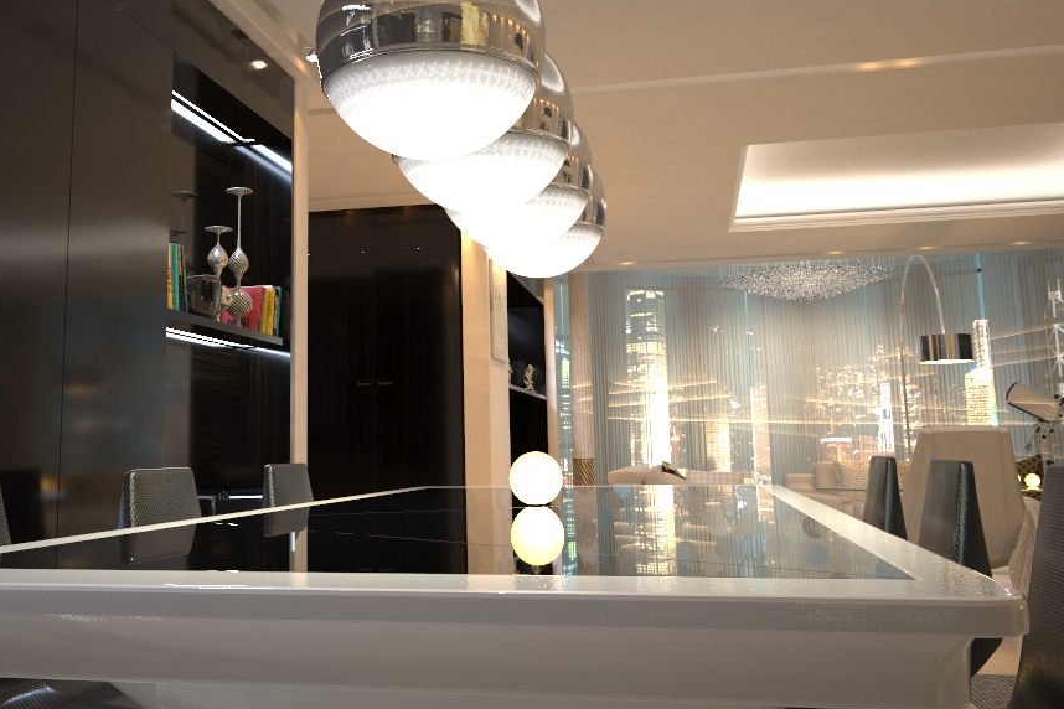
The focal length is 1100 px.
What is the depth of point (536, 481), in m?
2.558
